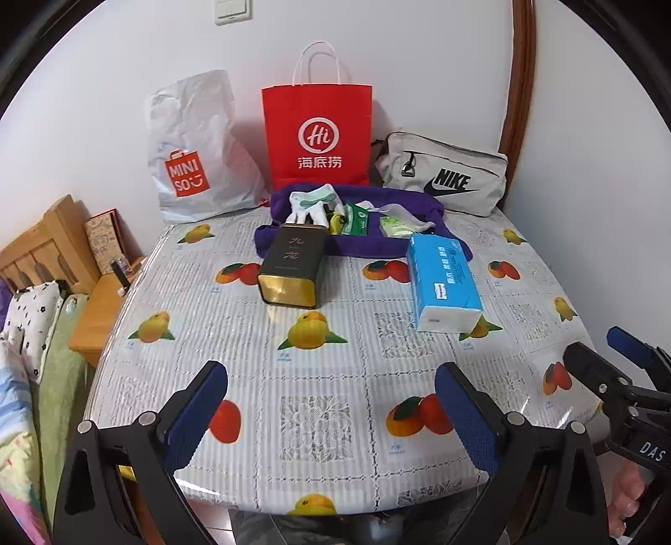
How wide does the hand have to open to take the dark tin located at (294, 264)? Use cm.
~7.8 cm

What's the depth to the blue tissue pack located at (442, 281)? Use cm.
~32.4 cm

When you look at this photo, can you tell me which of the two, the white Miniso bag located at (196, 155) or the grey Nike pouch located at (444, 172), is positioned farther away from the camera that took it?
the grey Nike pouch

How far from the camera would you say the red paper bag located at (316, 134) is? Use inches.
~18.6 in

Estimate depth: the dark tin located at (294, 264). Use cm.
~33.4 cm

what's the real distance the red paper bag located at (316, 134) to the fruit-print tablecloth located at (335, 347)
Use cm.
~43.4 cm

